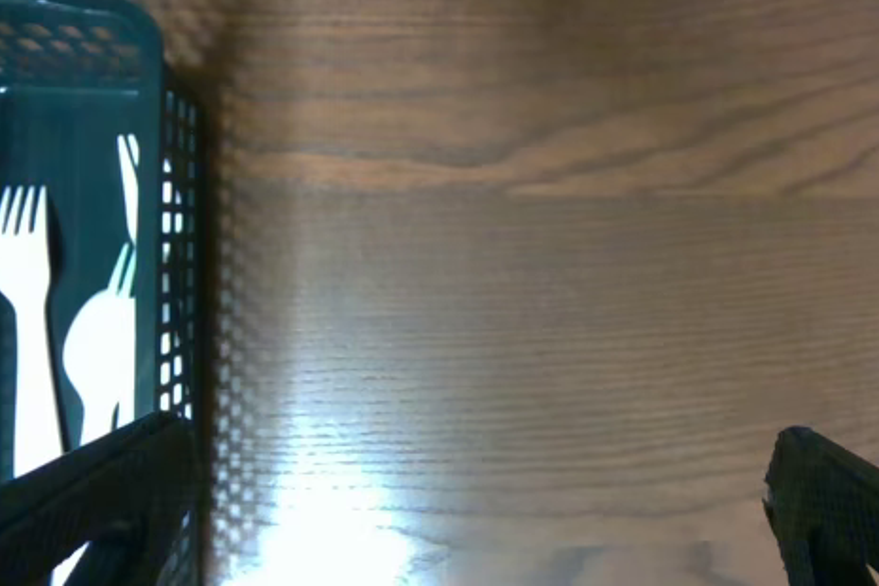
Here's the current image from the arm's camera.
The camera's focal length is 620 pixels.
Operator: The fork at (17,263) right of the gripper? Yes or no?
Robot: No.
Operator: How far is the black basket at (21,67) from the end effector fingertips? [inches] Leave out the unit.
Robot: 11
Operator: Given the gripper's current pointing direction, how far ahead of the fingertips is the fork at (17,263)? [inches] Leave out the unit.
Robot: 7
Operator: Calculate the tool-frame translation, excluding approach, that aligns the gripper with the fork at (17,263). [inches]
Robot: left 8, then down 2
